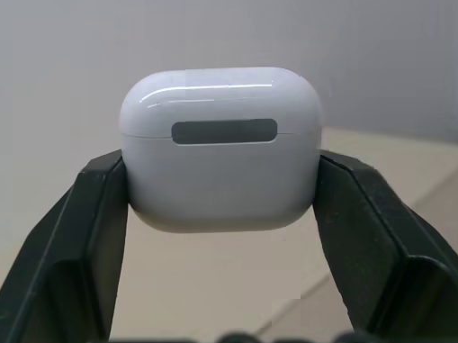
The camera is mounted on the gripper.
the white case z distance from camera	8.3 centimeters
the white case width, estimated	4.7 centimeters
